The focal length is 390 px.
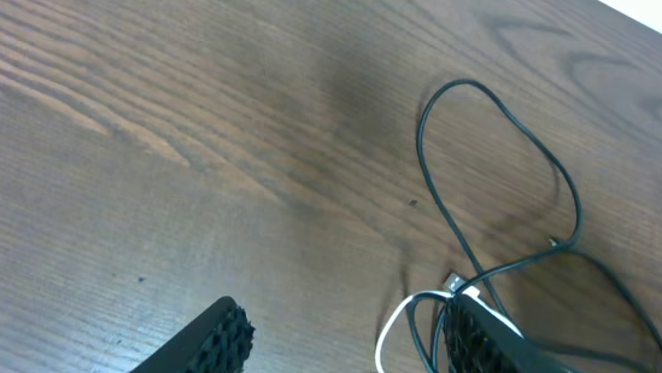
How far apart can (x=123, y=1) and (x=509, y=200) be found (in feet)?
1.183

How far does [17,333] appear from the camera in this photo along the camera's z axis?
248mm

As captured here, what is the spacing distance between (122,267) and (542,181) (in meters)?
0.352

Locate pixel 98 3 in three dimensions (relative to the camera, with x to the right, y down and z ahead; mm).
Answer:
(-180, -142, 305)

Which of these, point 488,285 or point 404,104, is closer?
point 488,285

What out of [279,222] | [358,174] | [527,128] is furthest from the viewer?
[527,128]

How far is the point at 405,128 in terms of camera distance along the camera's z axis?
1.105 ft

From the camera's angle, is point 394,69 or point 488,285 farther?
point 394,69

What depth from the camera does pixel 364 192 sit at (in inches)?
12.45

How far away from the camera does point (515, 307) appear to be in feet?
1.054

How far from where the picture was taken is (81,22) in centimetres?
29.9

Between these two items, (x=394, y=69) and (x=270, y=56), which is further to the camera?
(x=394, y=69)

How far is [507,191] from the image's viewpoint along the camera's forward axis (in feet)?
1.131

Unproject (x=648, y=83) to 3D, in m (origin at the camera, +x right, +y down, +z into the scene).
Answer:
(0.349, -0.113, 0.413)

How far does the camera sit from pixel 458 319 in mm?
83

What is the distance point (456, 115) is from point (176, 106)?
0.236 meters

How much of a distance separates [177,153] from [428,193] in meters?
0.201

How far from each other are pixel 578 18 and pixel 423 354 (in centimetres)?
38.6

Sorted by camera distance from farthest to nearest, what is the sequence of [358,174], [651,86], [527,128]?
[651,86] > [527,128] > [358,174]

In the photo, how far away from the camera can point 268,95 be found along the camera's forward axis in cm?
31.7

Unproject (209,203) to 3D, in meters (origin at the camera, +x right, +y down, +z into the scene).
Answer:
(-0.089, 0.012, 0.289)

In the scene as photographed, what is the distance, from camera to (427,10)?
37.1 centimetres

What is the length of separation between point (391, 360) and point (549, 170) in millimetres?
226
